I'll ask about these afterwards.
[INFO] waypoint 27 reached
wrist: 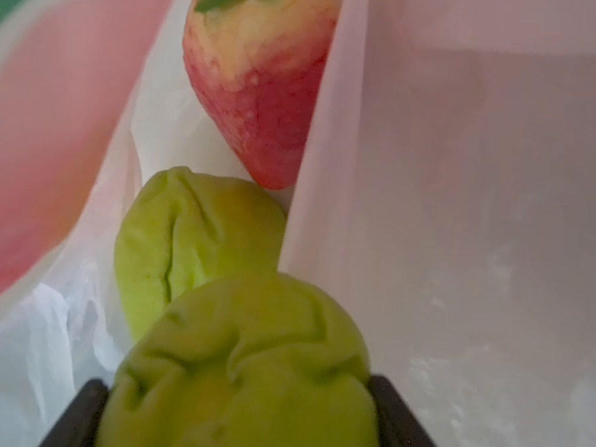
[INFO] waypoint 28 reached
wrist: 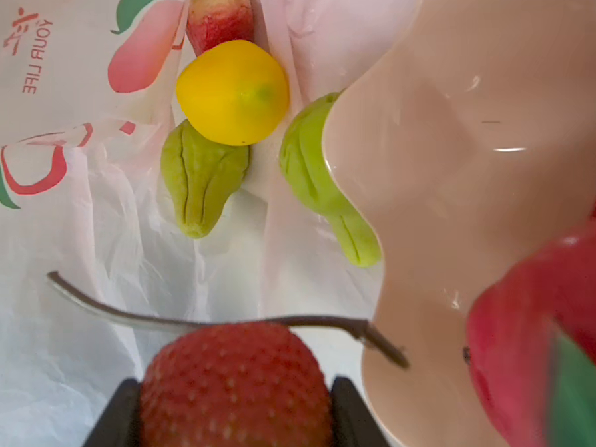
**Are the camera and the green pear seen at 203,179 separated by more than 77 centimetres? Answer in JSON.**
{"answer": false}

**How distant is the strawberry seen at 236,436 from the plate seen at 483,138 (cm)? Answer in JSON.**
{"answer_cm": 13.5}

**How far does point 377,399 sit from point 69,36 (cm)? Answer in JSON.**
{"answer_cm": 20.2}

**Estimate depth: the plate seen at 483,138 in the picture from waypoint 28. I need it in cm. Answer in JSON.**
{"answer_cm": 17.6}

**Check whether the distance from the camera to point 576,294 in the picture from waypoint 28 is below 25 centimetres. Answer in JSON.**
{"answer": true}

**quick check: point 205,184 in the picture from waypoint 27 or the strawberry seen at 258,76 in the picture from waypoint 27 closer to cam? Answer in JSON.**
{"answer": "strawberry seen at 258,76 in the picture from waypoint 27"}

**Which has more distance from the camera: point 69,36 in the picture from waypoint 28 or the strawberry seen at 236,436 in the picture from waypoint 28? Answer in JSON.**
{"answer": "point 69,36 in the picture from waypoint 28"}

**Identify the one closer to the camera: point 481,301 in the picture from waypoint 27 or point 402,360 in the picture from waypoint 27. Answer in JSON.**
{"answer": "point 481,301 in the picture from waypoint 27"}

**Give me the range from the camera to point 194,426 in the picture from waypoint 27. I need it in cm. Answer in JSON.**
{"answer_cm": 7.9}

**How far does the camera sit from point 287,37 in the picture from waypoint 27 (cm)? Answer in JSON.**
{"answer_cm": 10.9}

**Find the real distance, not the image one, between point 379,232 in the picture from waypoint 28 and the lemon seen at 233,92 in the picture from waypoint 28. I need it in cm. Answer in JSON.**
{"answer_cm": 12.6}

